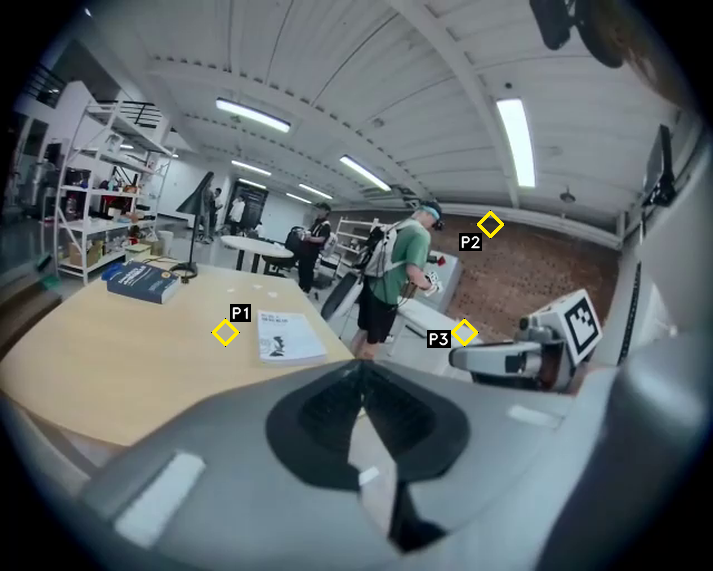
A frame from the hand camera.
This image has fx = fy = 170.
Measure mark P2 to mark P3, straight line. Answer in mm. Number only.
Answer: 2519
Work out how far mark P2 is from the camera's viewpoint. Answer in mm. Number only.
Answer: 2539
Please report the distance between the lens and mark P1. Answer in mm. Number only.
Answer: 409
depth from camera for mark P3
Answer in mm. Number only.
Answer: 1189
